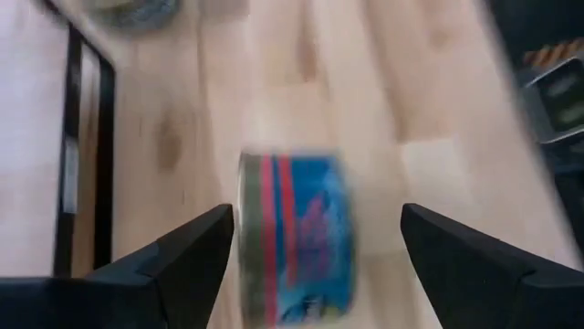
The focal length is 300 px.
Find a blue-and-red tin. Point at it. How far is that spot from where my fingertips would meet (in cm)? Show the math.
Where the fingertips would meet: pixel (321, 218), depth ≈ 11.0 cm
Blue-and-red tin: pixel (294, 239), depth ≈ 11.3 cm
Forward = object depth - fingertip depth = 11.3 - 11.0 = 0.3 cm
Right of the fingertips ≈ -1.0 cm
Down from the fingertips ≈ 0.9 cm
Total distance = √(forward² + right² + down²) = √(0.3² + (-1.0)² + 0.9²) = 1.4 cm
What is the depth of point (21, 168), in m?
0.147
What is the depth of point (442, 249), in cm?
8.2
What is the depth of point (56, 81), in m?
0.159
